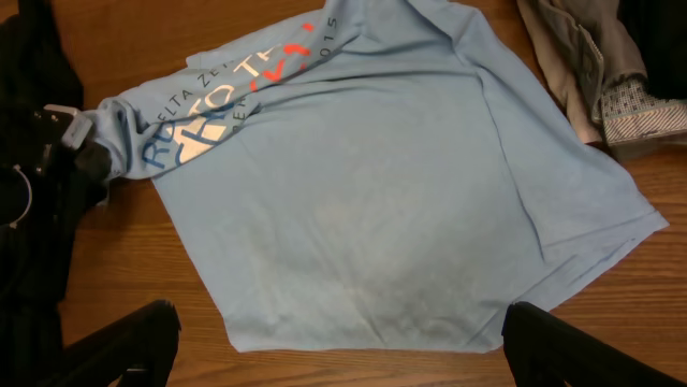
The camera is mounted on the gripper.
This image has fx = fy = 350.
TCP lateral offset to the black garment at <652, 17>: Right by 21.8 centimeters.
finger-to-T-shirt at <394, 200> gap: 28.9 centimeters.
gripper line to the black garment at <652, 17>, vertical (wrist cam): Up by 8.2 centimeters.
